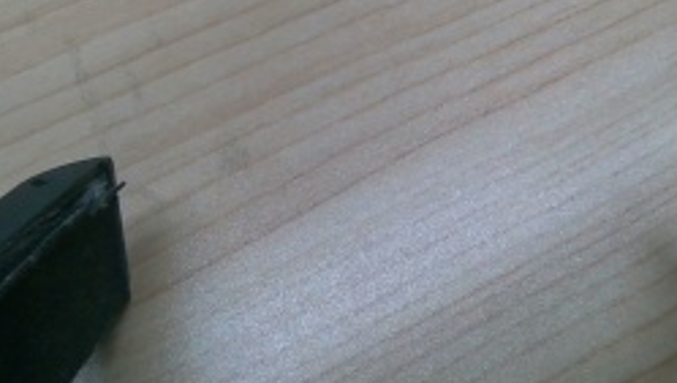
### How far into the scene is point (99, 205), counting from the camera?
87 mm.

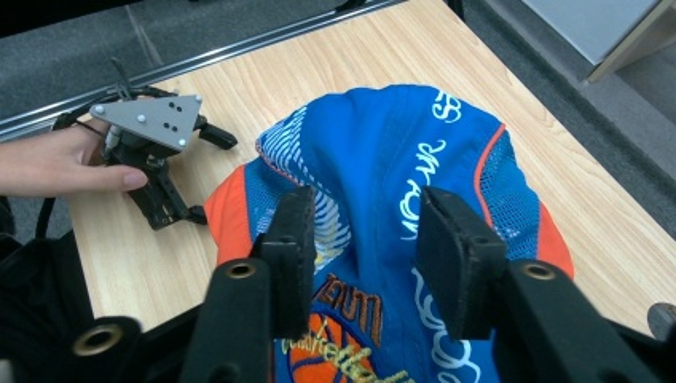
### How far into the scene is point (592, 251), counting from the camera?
392 mm.

